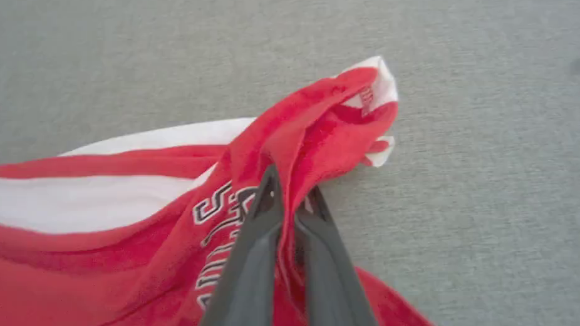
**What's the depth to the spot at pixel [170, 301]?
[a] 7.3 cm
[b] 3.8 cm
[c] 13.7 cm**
c

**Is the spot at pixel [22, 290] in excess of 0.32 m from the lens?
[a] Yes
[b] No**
b

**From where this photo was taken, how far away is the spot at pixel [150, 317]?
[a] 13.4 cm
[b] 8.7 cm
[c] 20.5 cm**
a

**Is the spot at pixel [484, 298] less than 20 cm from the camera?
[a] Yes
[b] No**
a

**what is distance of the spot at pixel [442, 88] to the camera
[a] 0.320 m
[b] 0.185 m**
b

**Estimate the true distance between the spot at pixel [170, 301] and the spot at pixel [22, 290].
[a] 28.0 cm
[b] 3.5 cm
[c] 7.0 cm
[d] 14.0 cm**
c

